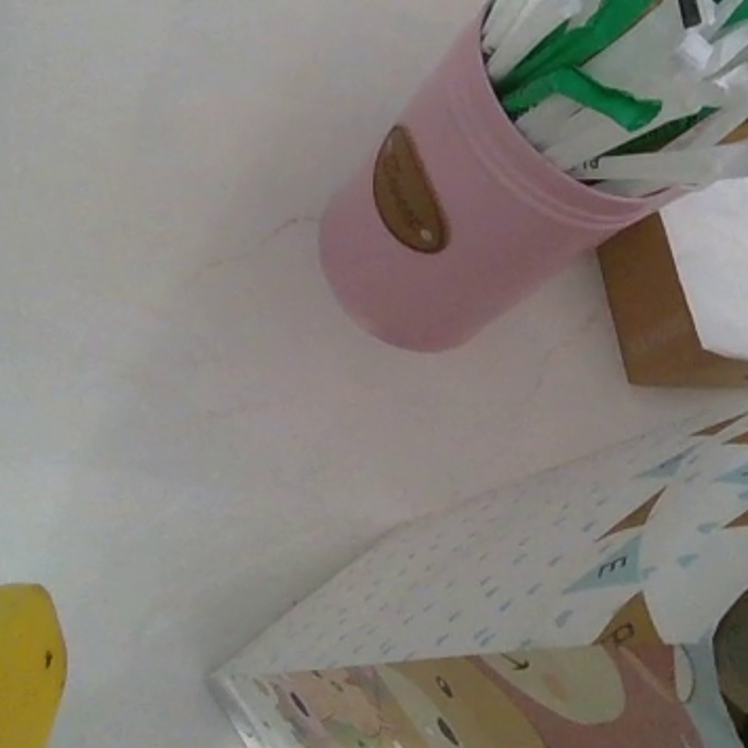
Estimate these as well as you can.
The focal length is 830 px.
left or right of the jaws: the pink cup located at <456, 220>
Right
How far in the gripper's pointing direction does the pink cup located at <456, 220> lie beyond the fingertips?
Around 24.7 centimeters
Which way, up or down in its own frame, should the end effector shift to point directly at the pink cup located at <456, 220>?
Down
